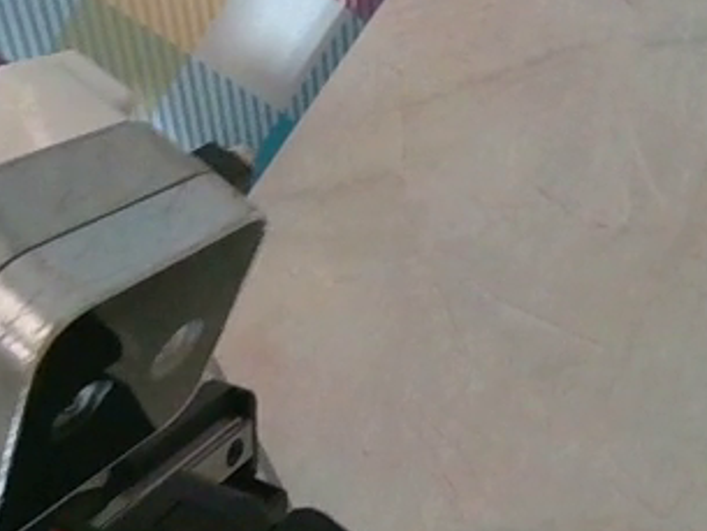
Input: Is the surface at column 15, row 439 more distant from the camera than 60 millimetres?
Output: yes
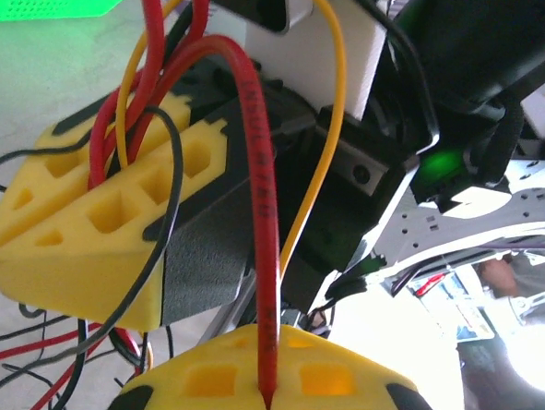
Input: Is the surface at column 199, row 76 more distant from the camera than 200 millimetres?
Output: no
